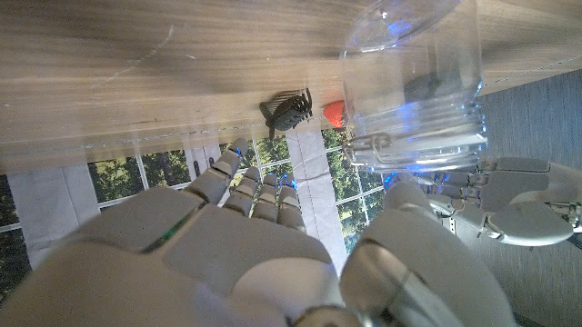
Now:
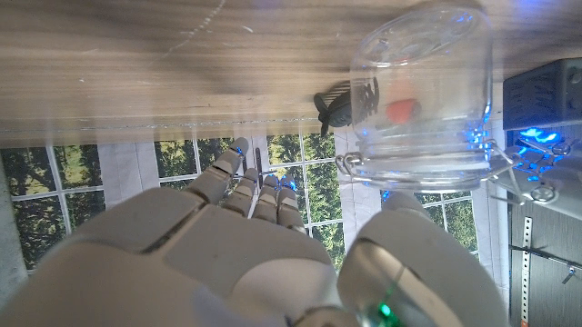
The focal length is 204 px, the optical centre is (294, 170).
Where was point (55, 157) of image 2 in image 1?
out of view
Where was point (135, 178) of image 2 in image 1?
[65, 207]
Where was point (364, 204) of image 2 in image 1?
[320, 198]
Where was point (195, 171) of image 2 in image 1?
[142, 189]
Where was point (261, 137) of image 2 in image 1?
[213, 146]
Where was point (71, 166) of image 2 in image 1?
out of view
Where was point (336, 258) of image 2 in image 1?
hidden
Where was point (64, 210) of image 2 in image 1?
out of view
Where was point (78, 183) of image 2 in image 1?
out of view
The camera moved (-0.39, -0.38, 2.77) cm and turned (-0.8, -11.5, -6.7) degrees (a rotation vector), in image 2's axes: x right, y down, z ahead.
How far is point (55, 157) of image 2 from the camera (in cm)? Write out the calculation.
Same point in image 1: out of view, so can't triangulate
Depth by eye ≈ 57.4 cm
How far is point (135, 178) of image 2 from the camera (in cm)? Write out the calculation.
Same point in image 1: (65, 207)
Lens distortion: small
Corrected for the turn = (65, 207) rotated by (0.8, 11.5, 6.7) degrees = (140, 178)
Parallax in x = 140 - 135 = 5 px, too small to triangulate
Depth by eye ≈ 60.8 cm
